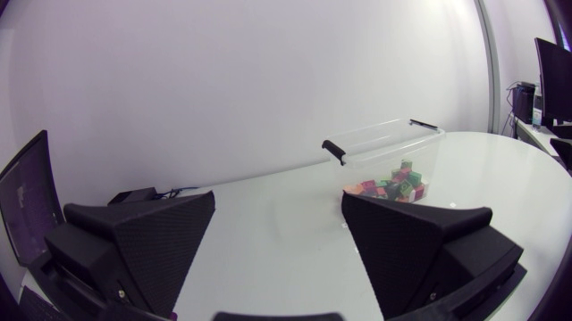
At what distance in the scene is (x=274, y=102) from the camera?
2.346 feet

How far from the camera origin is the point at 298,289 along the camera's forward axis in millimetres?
294

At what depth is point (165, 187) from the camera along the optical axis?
0.781 meters

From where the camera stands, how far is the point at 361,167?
33.9cm

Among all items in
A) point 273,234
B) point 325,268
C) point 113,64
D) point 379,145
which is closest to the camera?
point 325,268

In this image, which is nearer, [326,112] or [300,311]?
[300,311]

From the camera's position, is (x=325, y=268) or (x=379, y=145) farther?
(x=379, y=145)

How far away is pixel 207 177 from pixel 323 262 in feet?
1.916

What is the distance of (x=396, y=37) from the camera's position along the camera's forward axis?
2.171ft

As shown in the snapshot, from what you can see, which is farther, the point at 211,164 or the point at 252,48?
the point at 211,164

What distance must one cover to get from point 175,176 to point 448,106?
1.372 metres

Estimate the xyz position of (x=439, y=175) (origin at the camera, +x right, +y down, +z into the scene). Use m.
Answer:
(0.510, 0.094, 0.485)

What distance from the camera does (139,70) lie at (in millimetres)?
628

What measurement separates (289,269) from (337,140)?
0.333 m

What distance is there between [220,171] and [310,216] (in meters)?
0.429

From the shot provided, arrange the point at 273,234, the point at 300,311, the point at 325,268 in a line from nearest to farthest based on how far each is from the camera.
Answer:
the point at 300,311, the point at 325,268, the point at 273,234

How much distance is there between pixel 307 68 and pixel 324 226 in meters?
0.531

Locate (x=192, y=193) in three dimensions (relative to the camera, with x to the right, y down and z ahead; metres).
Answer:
(-0.340, 0.191, 0.746)

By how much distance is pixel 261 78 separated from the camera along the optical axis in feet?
2.248

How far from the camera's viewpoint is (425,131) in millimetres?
427

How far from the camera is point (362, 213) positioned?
81 millimetres

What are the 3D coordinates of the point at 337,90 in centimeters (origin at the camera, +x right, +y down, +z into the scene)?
(22.5, -20.7, 71.9)

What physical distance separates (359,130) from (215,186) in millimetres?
574
